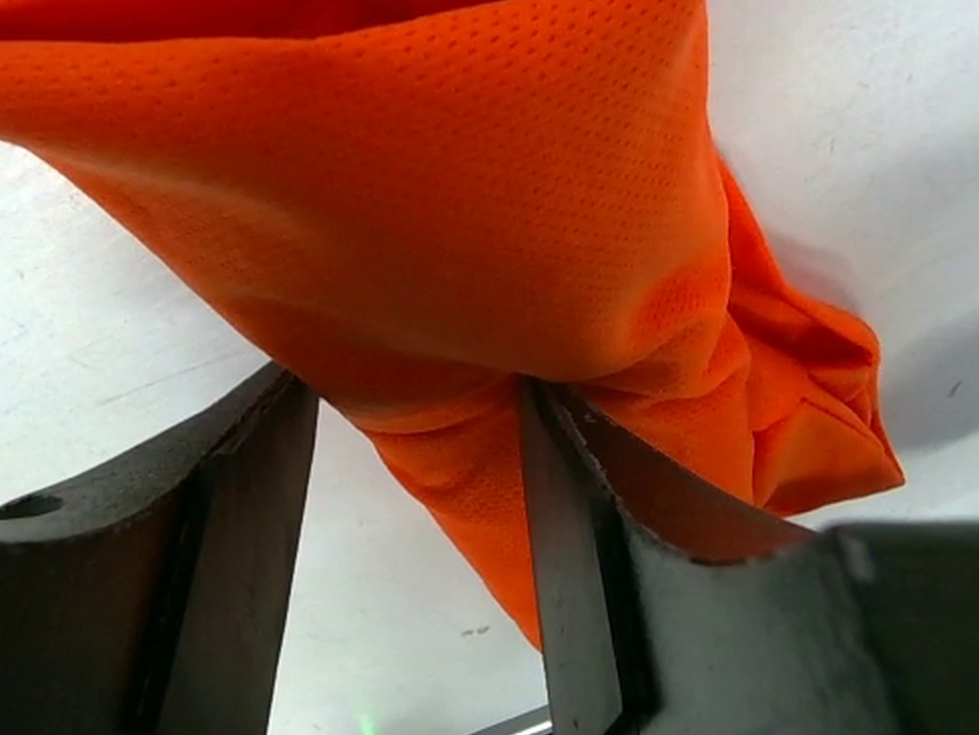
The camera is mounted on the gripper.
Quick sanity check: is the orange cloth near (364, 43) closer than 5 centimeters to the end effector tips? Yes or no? No
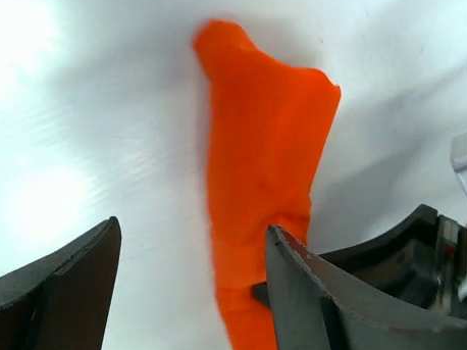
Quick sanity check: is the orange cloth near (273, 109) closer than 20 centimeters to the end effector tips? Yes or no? Yes
